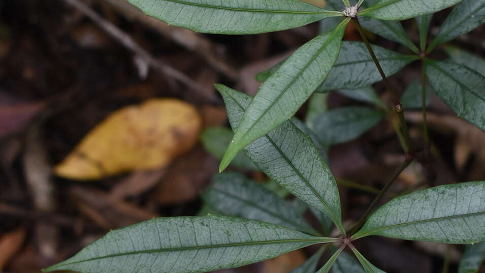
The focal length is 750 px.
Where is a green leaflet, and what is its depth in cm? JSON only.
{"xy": [183, 247], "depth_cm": 27.1}
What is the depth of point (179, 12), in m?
0.252
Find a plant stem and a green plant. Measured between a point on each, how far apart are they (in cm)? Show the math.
Plant stem: pixel (390, 91), depth ≈ 29.8 cm
Green plant: pixel (308, 168), depth ≈ 28.6 cm
Offset in the image plane ≈ 4.4 cm
Depth offset = 29.8 − 28.6 = 1.2 cm
Straight-line distance = √(offset in the image plane² + depth offset²) = √(4.4² + 1.2²) = 4.6 cm
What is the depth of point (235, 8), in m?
0.258
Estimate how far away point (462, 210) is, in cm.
26.3
